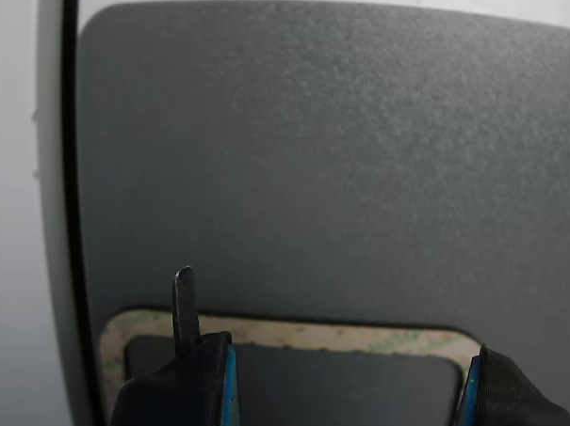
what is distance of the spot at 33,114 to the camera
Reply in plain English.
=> Somewhere near 23.4 cm.
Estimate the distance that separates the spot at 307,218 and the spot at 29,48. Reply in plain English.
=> Around 12.7 cm.
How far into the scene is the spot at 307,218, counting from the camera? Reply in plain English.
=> Around 23.5 cm.
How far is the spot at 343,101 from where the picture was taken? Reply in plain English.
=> Estimated at 22.2 cm.
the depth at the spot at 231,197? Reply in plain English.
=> 23.5 cm.
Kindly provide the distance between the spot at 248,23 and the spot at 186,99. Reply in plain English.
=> Roughly 3.5 cm.
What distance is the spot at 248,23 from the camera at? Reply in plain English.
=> Roughly 21.7 cm from the viewpoint.
